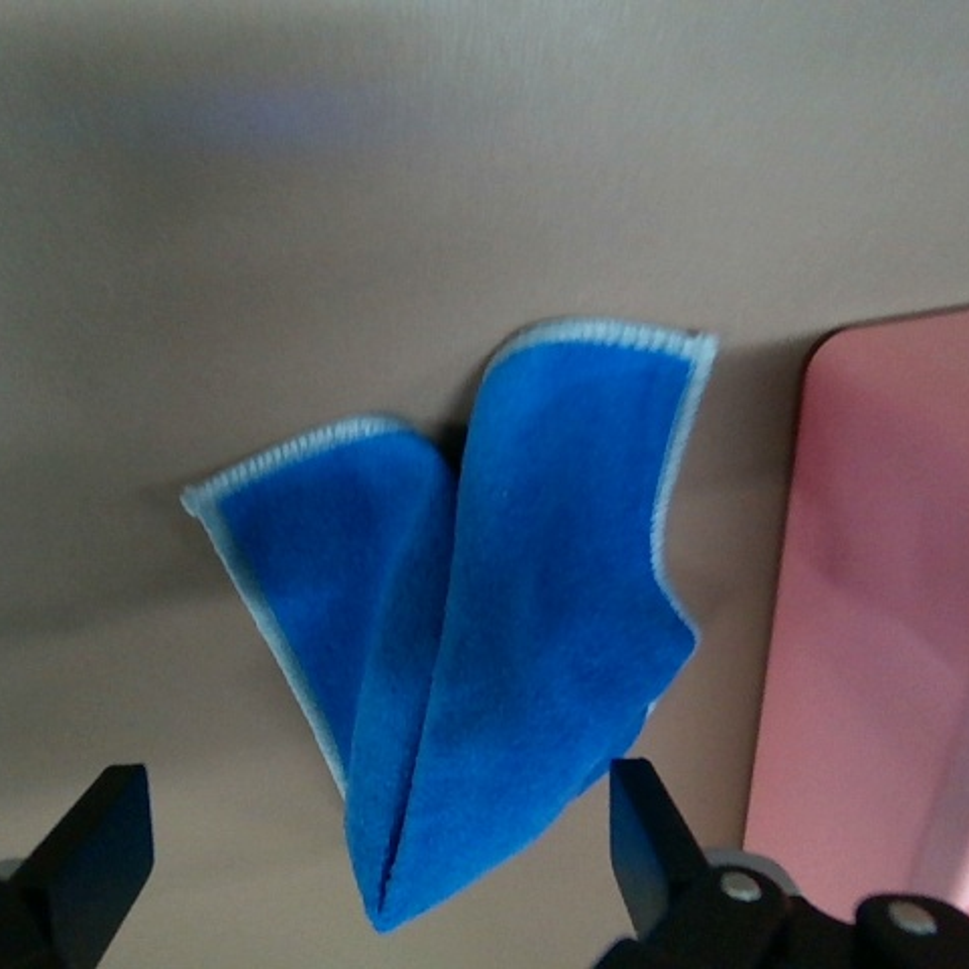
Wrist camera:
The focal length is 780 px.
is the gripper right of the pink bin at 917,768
no

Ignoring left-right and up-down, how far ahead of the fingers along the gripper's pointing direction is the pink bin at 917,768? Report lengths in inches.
0.7 inches

